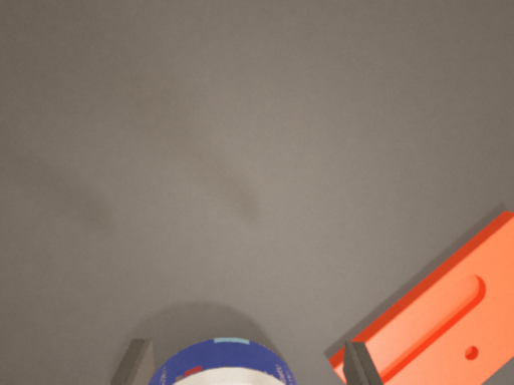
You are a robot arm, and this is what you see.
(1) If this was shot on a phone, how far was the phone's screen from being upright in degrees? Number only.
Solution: 81
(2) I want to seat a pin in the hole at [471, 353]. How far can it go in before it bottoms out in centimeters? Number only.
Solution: 0.5
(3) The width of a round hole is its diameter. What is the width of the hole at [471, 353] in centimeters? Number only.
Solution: 0.9
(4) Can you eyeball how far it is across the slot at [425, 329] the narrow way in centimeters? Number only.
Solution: 1.9
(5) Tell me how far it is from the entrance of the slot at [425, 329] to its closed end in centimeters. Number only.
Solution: 0.5
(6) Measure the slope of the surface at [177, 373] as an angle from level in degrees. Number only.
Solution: 90
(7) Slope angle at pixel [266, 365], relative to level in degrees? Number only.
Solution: 90
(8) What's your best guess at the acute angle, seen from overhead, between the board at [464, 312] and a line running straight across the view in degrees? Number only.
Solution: 38
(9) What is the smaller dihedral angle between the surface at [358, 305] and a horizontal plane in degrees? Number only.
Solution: 0
